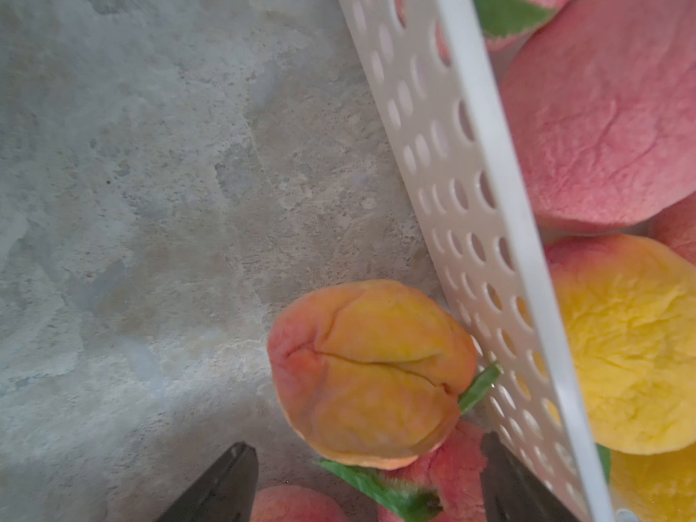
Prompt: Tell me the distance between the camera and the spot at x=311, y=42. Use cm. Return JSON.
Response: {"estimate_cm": 12.3}

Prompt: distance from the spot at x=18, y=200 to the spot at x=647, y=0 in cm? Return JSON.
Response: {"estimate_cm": 20.0}

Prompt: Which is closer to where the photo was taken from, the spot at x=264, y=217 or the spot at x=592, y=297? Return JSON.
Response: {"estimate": "spot at x=592, y=297"}

